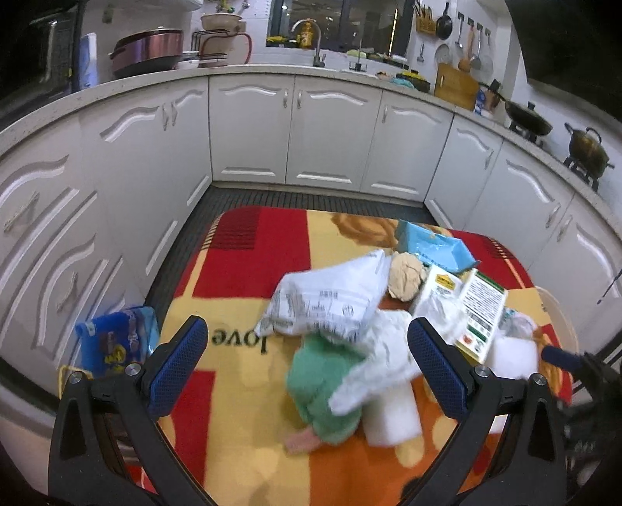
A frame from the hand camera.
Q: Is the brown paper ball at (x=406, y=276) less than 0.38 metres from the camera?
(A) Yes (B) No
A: (A)
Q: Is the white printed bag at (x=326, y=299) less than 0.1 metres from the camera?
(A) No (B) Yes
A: (A)
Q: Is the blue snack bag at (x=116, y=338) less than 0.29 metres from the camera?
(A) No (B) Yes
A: (A)
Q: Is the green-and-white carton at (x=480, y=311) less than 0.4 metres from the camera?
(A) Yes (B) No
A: (A)
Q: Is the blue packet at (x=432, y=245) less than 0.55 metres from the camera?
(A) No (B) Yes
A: (B)
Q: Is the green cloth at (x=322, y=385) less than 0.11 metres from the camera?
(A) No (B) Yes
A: (A)
